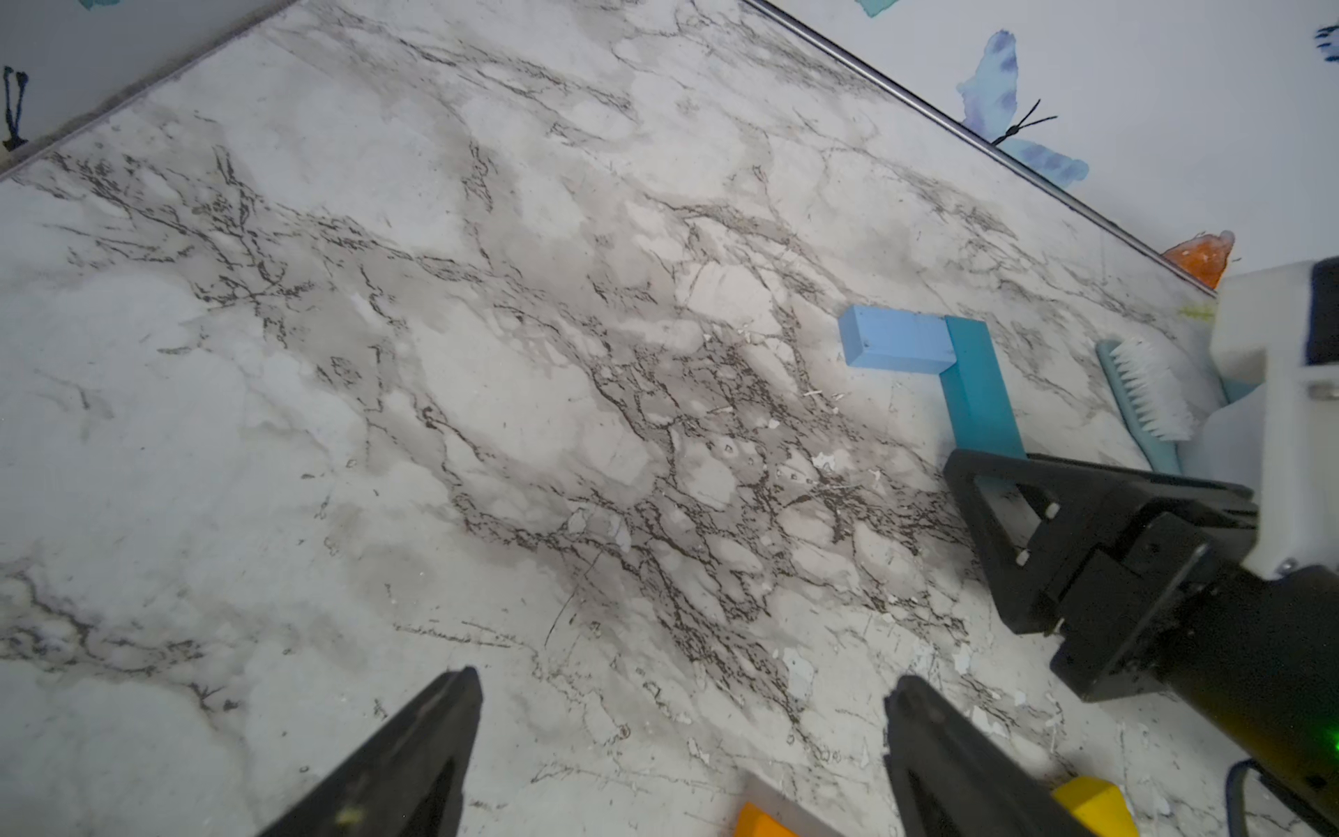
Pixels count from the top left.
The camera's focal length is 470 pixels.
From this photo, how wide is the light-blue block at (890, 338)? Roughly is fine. approximately 0.03 m
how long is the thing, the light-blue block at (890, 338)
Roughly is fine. approximately 0.06 m
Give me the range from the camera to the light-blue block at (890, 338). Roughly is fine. approximately 0.25 m
